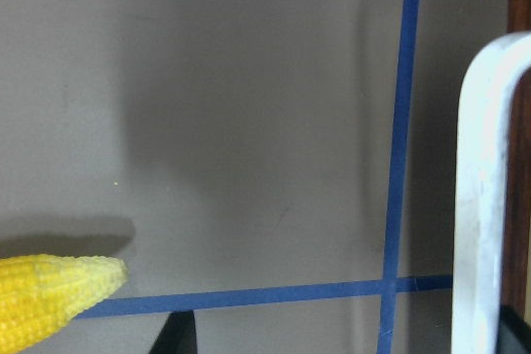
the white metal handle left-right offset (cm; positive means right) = 5
